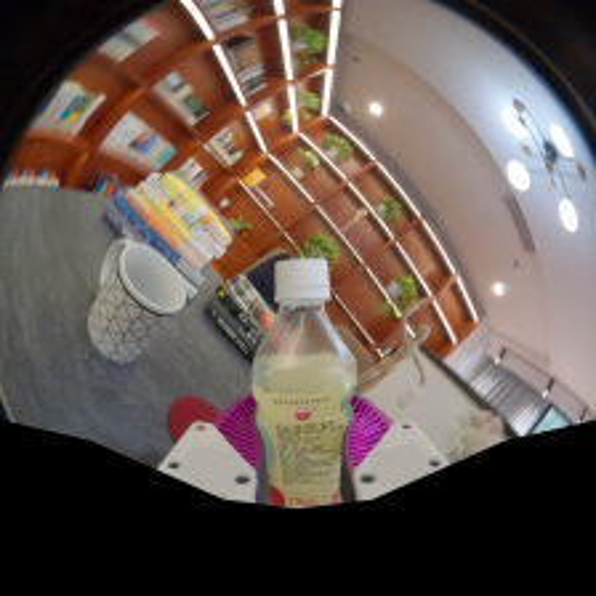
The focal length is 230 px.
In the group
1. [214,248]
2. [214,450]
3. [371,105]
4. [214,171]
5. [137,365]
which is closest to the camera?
[214,450]

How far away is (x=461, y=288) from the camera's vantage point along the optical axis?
240.1cm

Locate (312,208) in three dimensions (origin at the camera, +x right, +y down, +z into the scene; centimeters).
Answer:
(14.2, -95.2, 239.6)

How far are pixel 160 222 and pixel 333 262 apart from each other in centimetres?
209.8

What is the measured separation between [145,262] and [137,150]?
157.3cm

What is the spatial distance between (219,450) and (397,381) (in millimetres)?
1312

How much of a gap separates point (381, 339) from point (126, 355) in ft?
8.967

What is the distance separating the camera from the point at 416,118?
1.392m

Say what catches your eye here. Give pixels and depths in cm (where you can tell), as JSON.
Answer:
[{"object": "grey tabletop", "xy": [54, 280]}, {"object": "white cup", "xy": [134, 296], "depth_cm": 14.3}]

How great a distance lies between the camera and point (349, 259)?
8.215 ft

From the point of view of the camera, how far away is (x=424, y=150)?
65.57 inches

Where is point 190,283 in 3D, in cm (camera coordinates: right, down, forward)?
(-19.1, -2.3, 37.5)

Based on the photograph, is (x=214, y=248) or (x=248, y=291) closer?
(x=214, y=248)

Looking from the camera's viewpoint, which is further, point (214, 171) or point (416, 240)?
point (416, 240)

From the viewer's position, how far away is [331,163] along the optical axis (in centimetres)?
224.0

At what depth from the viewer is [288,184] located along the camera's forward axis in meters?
2.423

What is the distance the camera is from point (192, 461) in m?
0.063

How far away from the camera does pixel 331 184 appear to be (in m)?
2.387
